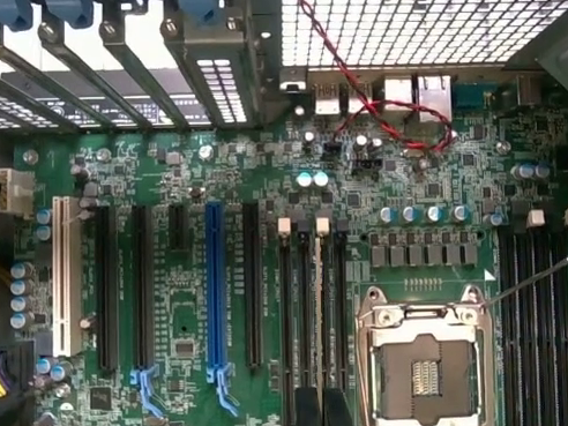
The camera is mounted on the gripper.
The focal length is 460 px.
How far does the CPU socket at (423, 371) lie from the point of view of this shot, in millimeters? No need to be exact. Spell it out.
two hundred fifty-two millimetres
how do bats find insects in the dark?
Most insect-eating bats use echolocation, making high-pitched calls and listening for the echoes.
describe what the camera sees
A green computer motherboard inside a metal case, with expansion slots on the left, a processor socket at the lower right, a red and black cable near the top and black gripper tips at the bottom edge.
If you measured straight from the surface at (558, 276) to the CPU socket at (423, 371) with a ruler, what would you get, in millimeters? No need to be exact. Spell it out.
ninety-three millimetres
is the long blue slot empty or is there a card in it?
The blue slot is empty.
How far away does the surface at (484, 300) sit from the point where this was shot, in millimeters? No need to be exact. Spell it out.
two hundred fifty-six millimetres
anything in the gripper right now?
Nothing that I can see.
